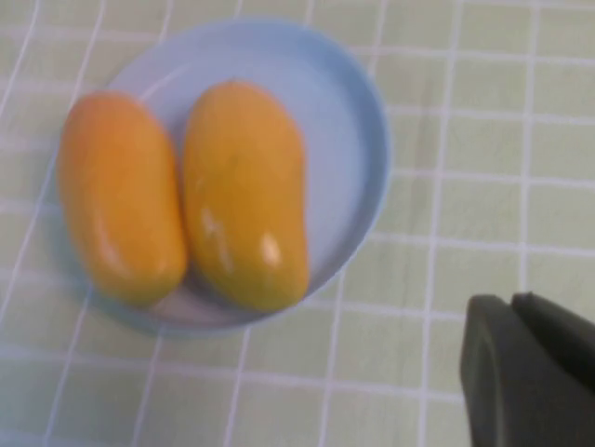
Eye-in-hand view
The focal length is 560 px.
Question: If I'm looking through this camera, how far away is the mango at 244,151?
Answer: about 29.4 cm

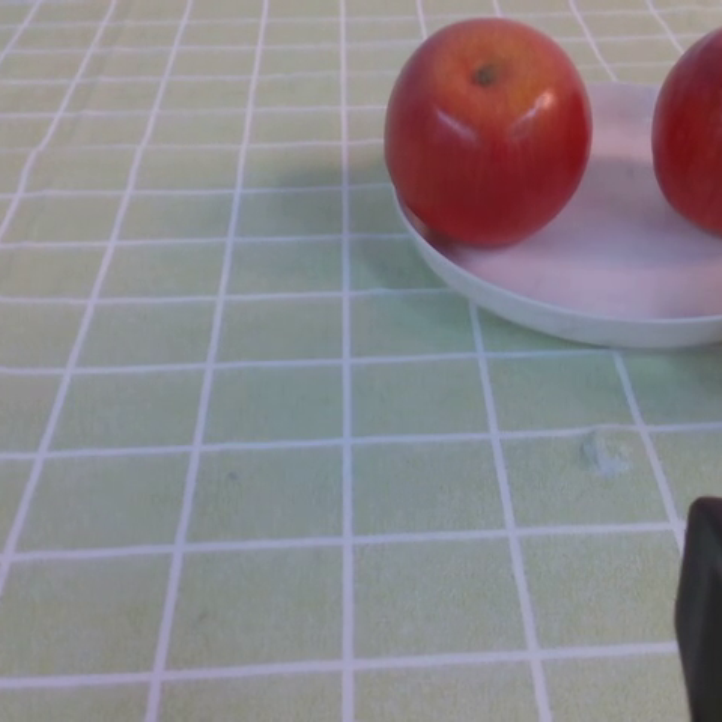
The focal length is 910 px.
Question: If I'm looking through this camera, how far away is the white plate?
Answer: about 35.6 cm

